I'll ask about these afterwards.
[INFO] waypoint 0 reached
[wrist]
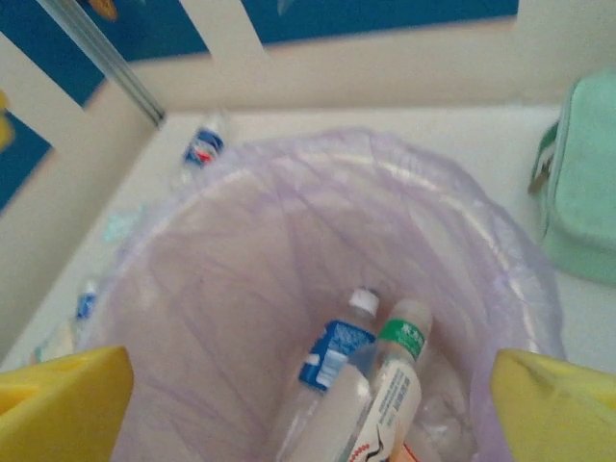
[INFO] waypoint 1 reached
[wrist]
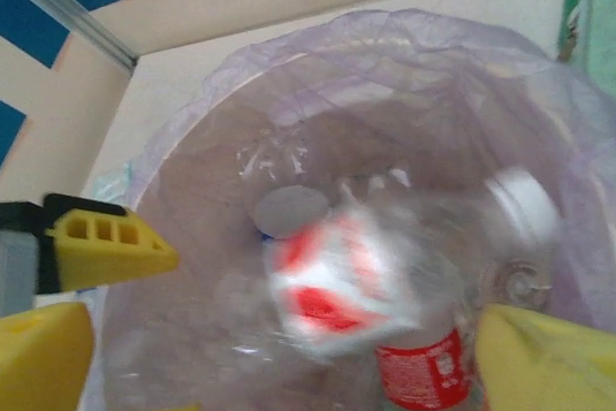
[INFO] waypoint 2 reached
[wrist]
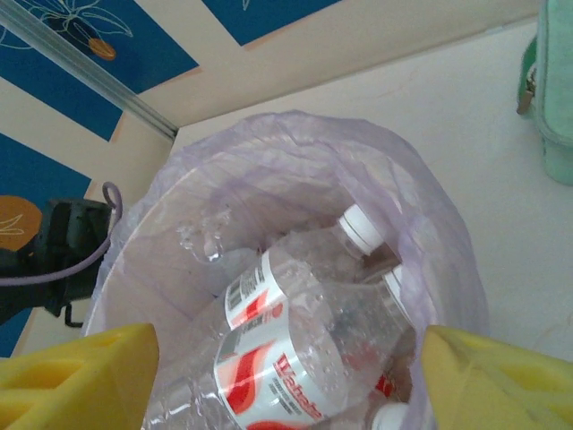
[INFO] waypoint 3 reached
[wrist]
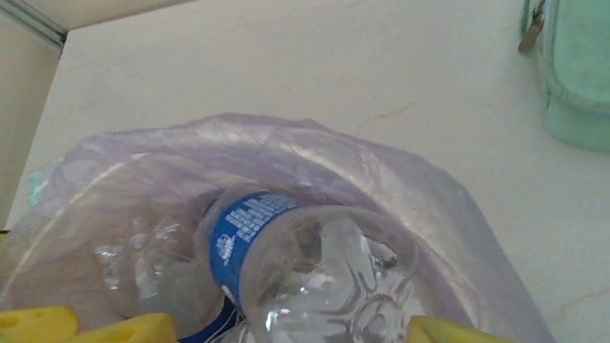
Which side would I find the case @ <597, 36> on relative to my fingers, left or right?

right

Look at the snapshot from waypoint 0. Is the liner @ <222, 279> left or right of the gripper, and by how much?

left by 7.5 centimeters

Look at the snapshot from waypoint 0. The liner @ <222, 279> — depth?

32.4 centimeters

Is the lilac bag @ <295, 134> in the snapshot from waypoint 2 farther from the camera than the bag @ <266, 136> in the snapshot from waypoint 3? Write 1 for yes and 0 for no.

1

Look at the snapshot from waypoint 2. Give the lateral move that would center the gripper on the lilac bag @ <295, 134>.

right by 0.4 centimeters

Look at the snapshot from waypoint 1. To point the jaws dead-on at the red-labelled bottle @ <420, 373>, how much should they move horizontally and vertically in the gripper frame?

right by 8.9 centimeters, down by 18.1 centimeters

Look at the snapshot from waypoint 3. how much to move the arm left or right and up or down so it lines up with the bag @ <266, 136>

left by 1.0 centimeters, up by 0.8 centimeters

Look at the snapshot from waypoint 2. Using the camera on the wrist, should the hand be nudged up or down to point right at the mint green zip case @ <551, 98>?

up

